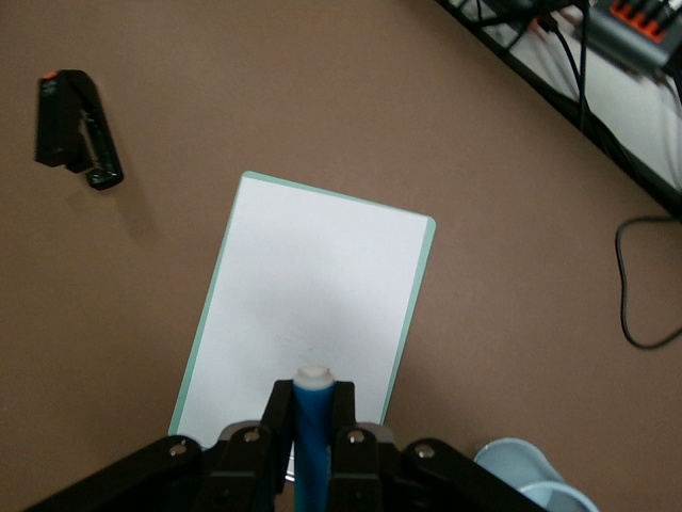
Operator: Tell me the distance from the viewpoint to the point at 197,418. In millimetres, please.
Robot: Somewhere near 446 mm.
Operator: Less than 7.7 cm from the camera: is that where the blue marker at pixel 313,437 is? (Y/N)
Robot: N
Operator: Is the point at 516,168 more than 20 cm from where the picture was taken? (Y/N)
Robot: Y
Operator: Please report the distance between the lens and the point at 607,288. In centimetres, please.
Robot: The depth is 42.0 cm.
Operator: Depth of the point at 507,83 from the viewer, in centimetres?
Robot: The camera is 44.4 cm from the point at 507,83.
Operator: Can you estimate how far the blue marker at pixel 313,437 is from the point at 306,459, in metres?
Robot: Around 0.011 m, point to point.
